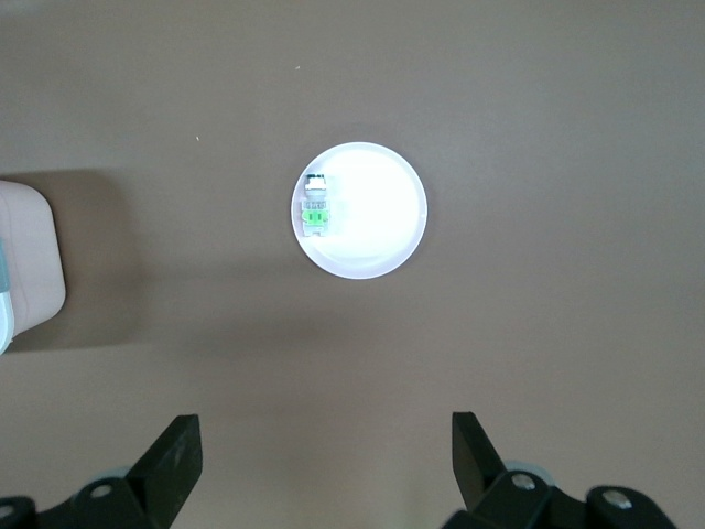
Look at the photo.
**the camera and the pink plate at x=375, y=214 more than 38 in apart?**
no

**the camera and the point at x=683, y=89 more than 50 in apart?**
no

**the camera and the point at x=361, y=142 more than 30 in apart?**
no

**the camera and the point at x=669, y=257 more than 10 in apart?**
yes

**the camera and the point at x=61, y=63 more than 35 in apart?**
no

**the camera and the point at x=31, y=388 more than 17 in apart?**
yes

